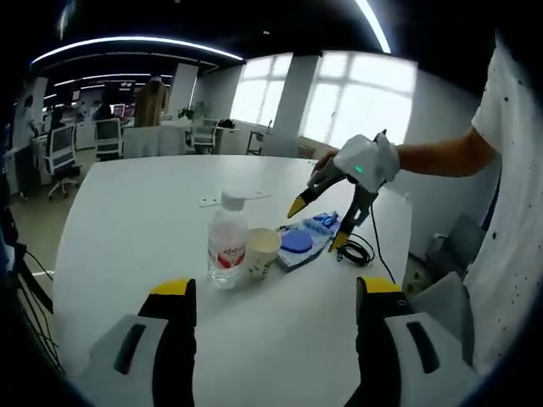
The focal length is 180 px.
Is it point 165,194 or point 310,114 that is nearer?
point 165,194

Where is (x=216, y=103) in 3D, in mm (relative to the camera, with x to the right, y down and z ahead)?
(-1793, -2949, 4597)

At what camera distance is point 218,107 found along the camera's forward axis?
4.57 metres

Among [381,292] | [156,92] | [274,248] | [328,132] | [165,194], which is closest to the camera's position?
[381,292]

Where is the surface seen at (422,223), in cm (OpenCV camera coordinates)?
(199.0, 29.7, 182.6)

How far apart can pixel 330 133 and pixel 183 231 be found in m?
2.76

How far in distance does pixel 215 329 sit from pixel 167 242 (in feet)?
0.72

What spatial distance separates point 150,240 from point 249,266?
0.764ft

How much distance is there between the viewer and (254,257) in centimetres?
29.4

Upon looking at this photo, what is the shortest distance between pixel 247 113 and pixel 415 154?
424.6 cm

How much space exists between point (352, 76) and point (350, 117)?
736 millimetres

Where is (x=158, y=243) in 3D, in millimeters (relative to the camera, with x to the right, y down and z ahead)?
(-257, 91, 320)

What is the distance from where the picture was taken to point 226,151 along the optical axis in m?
3.41

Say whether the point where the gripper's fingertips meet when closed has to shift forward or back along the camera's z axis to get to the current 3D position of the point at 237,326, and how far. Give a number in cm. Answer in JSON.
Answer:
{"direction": "forward", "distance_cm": 9.7}

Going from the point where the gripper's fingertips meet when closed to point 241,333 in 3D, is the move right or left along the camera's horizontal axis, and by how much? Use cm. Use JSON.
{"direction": "left", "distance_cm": 5.0}

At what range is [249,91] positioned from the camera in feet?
12.12

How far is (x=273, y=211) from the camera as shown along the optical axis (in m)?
0.60

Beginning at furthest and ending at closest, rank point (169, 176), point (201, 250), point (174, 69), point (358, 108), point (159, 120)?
point (174, 69) → point (358, 108) → point (159, 120) → point (169, 176) → point (201, 250)

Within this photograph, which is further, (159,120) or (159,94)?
(159,120)

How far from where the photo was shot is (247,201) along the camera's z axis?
0.62m

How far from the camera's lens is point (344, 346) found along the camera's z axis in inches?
8.24

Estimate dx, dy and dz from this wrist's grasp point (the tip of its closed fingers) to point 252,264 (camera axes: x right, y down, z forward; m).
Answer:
(-0.040, 0.061, 0.181)

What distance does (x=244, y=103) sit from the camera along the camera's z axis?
12.672 feet

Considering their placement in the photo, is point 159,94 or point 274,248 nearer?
point 274,248

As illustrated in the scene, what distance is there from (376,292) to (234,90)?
5.12 m

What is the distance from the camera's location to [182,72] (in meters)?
3.94

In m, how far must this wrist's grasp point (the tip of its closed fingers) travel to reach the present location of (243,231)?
0.13
